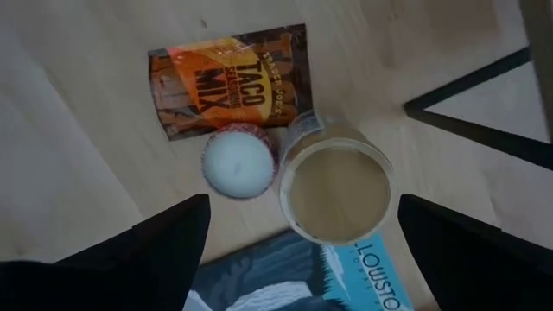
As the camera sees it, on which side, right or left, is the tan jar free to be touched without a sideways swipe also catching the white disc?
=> Right
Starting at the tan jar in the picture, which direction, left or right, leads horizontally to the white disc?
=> Left
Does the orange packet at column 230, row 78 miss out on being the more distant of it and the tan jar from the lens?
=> No
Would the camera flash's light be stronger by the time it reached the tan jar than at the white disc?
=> Yes
